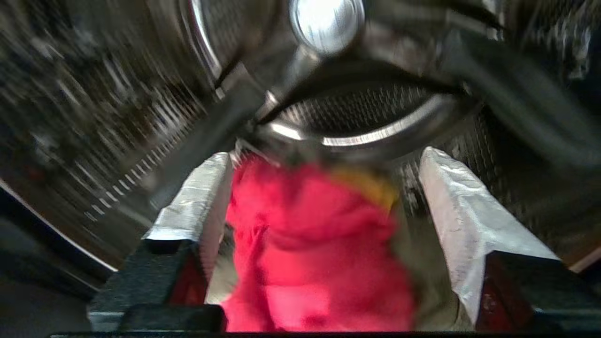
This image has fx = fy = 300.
(1) In this picture, how far from the camera is the surface at (x=32, y=259)?
Solution: 23.0 centimetres.
(2) What depth would a depth sensor at the camera report for the surface at (x=71, y=280)?
Solution: 24.4 centimetres.
(3) What distance is the surface at (x=70, y=281) from the camera at?
Solution: 24.3 centimetres.
